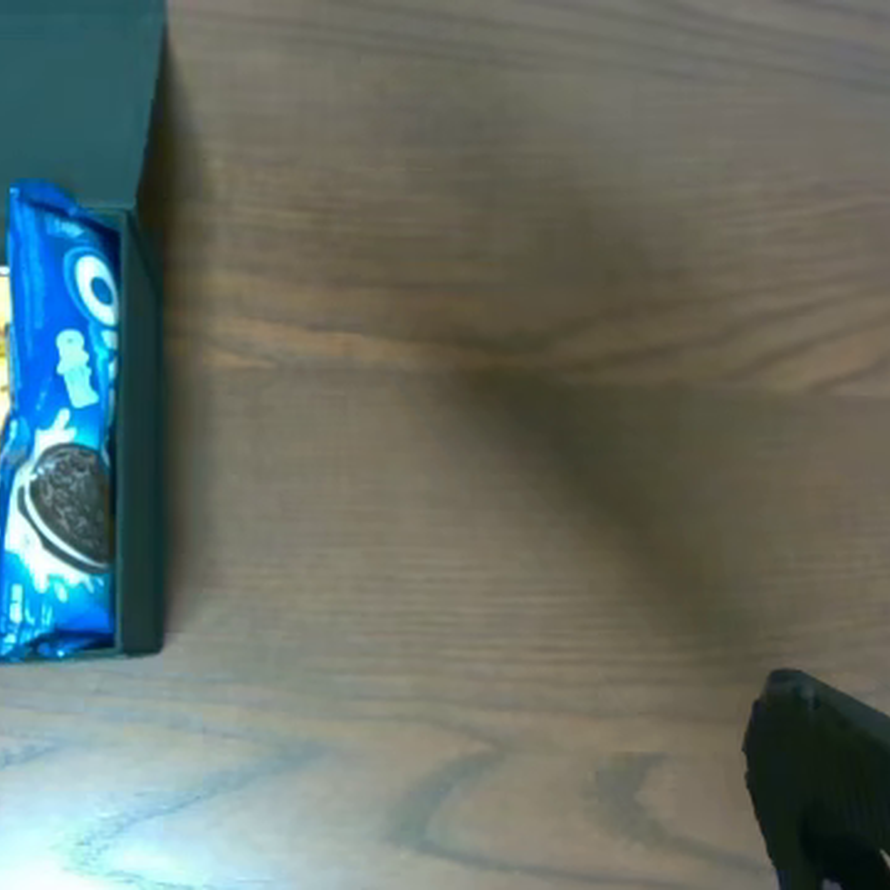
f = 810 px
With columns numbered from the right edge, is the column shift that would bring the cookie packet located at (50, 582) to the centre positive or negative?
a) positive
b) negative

b) negative

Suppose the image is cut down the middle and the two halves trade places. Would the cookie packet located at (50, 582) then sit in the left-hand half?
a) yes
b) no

b) no

